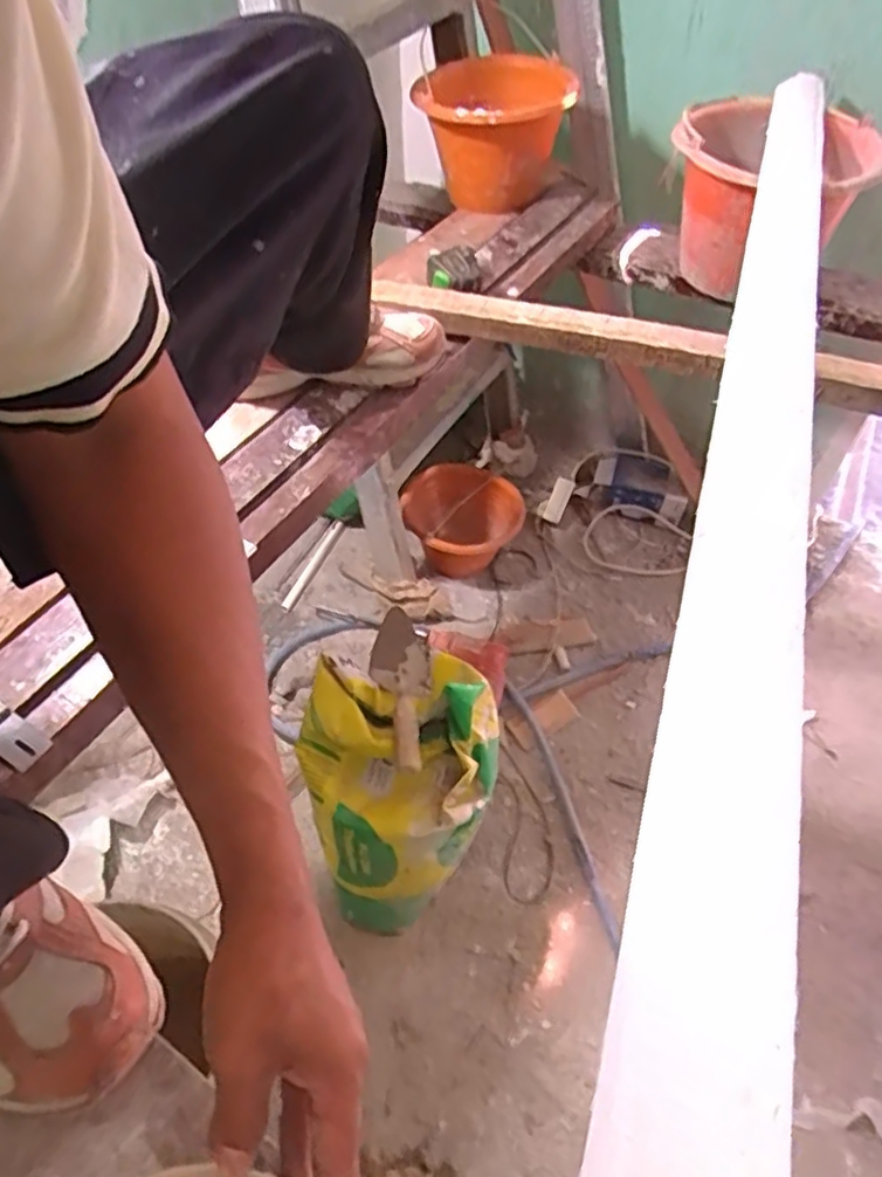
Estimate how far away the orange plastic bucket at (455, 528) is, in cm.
164.0
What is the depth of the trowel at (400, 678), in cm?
111.4
